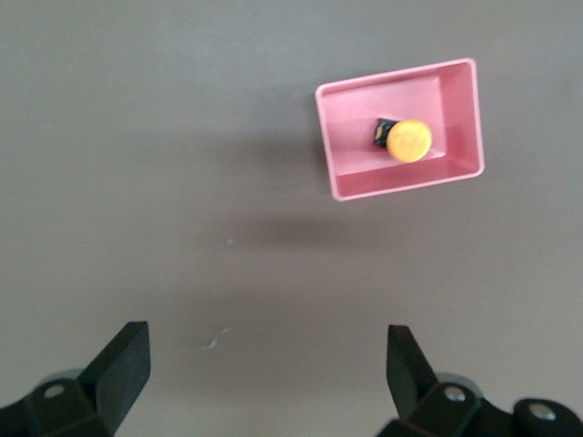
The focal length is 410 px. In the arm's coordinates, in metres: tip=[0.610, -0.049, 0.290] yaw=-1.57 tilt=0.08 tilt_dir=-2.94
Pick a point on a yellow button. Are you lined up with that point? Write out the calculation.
Yellow button: at (408, 138)
Where the gripper would land: (282, 190)
Error right in the image ≈ 0.115 m
Error up in the image ≈ 0.062 m
Image right, in the arm's axes = (cos(yaw), sin(yaw)) = (cos(-1.57), sin(-1.57)) = (0.001, -1.000)
Image up, in the arm's axes = (-sin(yaw), cos(yaw)) = (1.000, 0.001)
Move = error right × image right + error up × image up = 0.115 × (0.001, -1.000) + 0.062 × (1.000, 0.001) = (0.062, -0.115) m
Target = tip + move = (0.610, -0.049) + (0.062, -0.115) = (0.672, -0.164) m
Distance to move = √(0.062² + (-0.115)²) = 0.131 m
Lined up (within 0.02 m)? 0.131 ≥ 0.02, so no
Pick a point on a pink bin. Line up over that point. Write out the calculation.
Pink bin: at (436, 93)
Where the gripper would land: (282, 190)
Error right in the image ≈ 0.167 m
Error up in the image ≈ 0.104 m
Image right, in the arm's axes = (cos(yaw), sin(yaw)) = (cos(-1.57), sin(-1.57)) = (0.001, -1.000)
Image up, in the arm's axes = (-sin(yaw), cos(yaw)) = (1.000, 0.001)
Move = error right × image right + error up × image up = 0.167 × (0.001, -1.000) + 0.104 × (1.000, 0.001) = (0.104, -0.167) m
Target = tip + move = (0.610, -0.049) + (0.104, -0.167) = (0.714, -0.216) m
Distance to move = √(0.104² + (-0.167)²) = 0.197 m
Lined up to begin with (within 0.02 m)? 0.197 ≥ 0.02, so no
